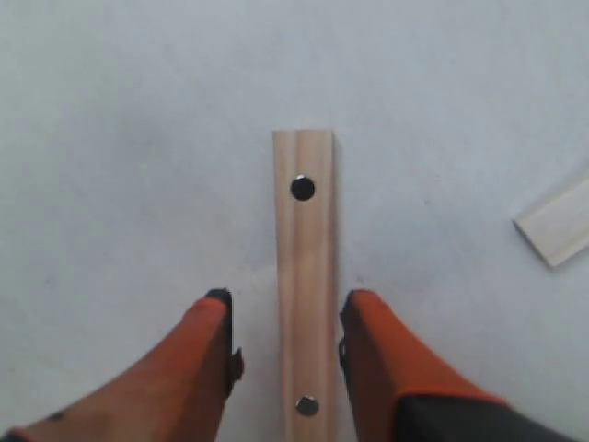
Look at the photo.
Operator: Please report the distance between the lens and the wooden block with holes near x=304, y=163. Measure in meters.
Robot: 0.137 meters
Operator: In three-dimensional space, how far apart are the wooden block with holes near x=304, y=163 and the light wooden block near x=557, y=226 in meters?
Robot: 0.084 meters
